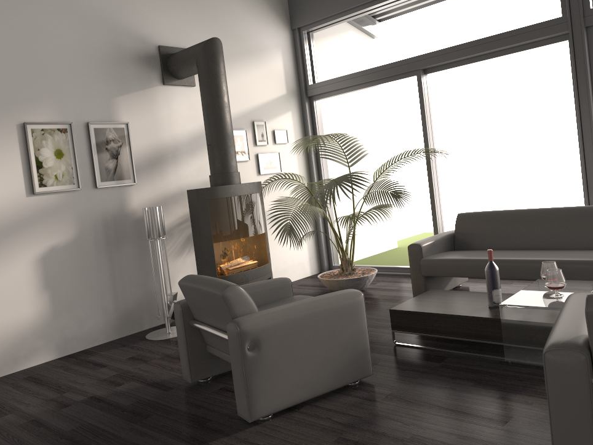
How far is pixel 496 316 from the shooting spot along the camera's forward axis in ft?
10.9

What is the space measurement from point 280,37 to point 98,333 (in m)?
4.00

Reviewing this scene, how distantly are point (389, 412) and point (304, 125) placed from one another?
182 inches

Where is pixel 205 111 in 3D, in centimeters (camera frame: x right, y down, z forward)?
(-84, -103, 503)

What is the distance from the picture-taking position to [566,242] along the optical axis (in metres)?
4.47

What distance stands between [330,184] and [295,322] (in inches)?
89.4

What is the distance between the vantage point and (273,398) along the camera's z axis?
284 cm

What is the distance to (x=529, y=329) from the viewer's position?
3.12 meters

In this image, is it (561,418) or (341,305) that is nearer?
(561,418)

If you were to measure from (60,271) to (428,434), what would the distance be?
3.30 metres

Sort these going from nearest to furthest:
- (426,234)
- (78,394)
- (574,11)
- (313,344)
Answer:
(313,344) → (78,394) → (574,11) → (426,234)

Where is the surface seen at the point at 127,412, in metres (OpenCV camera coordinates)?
(-0.98, 1.09, 3.20)

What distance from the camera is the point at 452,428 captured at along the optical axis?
254 centimetres

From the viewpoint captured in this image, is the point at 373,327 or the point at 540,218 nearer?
the point at 373,327

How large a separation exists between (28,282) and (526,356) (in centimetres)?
365

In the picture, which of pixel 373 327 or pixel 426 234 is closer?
pixel 373 327

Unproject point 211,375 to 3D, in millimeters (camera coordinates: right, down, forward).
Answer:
(-543, 975, 3522)

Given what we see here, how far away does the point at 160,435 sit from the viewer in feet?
9.33

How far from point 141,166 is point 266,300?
2145 mm

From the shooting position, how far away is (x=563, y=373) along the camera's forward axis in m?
1.89

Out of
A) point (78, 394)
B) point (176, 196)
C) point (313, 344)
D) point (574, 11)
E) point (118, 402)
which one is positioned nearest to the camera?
point (313, 344)

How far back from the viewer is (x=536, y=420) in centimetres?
251

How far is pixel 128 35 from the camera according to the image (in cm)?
505
